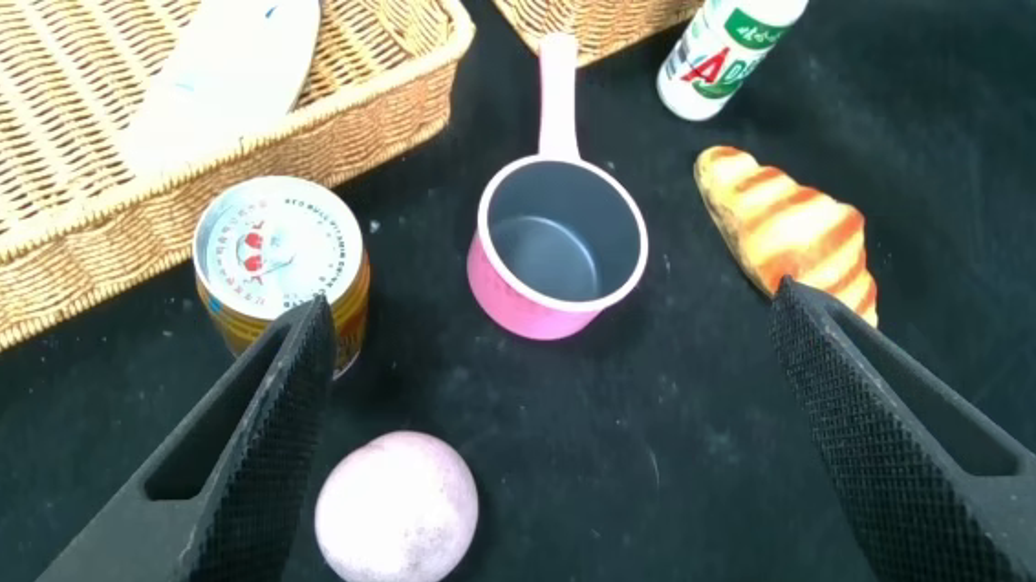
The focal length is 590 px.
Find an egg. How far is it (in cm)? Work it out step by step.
Position in the image: (396, 515)
Endpoints: (338, 574), (457, 455)
Apparent span = √((457 - 338)² + (574 - 455)²) = 168 px
True span ≈ 6.6 cm
Depth = focal length · true span / apparent span = 590 · 6.6 / 168 = 23.2 cm
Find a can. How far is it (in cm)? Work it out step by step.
Position in the image: (279, 253)
Endpoints: (194, 261), (369, 283)
Apparent span = √((369 - 194)² + (283 - 261)²) = 176 px
True span ≈ 6.2 cm
Depth = focal length · true span / apparent span = 590 · 6.2 / 176 = 20.8 cm
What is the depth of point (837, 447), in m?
0.10
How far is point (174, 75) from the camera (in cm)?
28.8
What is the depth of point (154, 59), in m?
0.32
